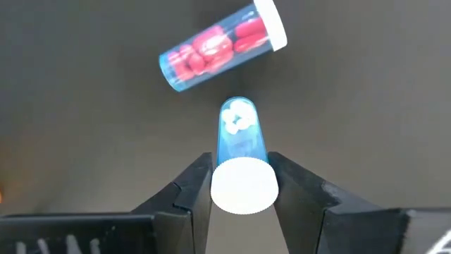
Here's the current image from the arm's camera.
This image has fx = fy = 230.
What's the depth of the white cap at pixel (x=244, y=187) in this frame (cm)?
8.7 cm.

Would the white cap at pixel (x=244, y=187) make it through a 4 cm-wide passage?
Yes.

